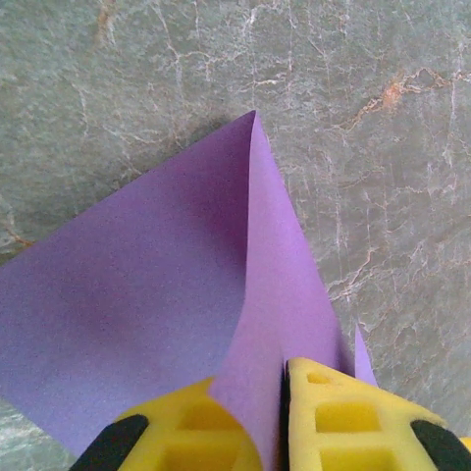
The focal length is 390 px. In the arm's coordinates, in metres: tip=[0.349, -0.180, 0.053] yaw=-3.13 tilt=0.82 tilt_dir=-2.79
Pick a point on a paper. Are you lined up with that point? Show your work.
Paper: pixel (183, 282)
Going straight down, the gripper lands at: (205, 335)
Error right in the picture: about -0.006 m
Error up in the picture: about 0.018 m
Picture right, in the arm's axes = (cos(yaw), sin(yaw)) = (cos(-3.13), sin(-3.13)) = (-1.000, -0.012)
Picture up, in the arm's axes = (-sin(yaw), cos(yaw)) = (0.012, -1.000)
Move = error right * picture right + error up * picture up = -0.006 * (-1.000, -0.012) + 0.018 * (0.012, -1.000) = (0.006, -0.018) m
Goal = tip + move = (0.349, -0.180) + (0.006, -0.018) = (0.355, -0.198) m
Length of the move = sqrt(0.006^2 + (-0.018)^2) = 0.019 m
Lined up (within 0.02 m)? 0.019 < 0.02, so yes
